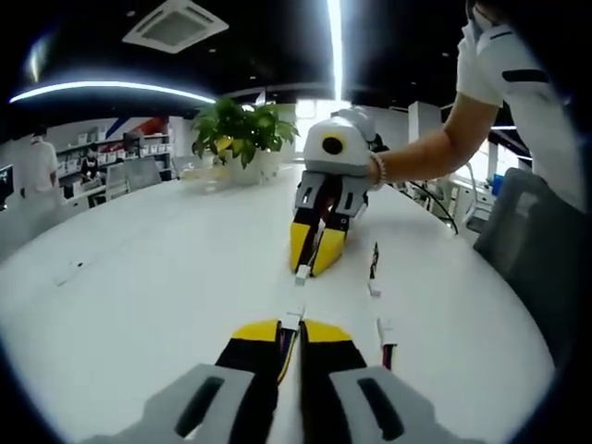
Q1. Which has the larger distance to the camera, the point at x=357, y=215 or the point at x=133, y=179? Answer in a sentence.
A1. The point at x=133, y=179 is the farther one.

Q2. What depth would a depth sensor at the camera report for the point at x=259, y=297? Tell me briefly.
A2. Around 0.152 m.

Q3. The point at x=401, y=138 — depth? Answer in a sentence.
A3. It's 4.426 m away.

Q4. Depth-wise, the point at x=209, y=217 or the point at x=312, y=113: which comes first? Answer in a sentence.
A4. I'd say the point at x=209, y=217.

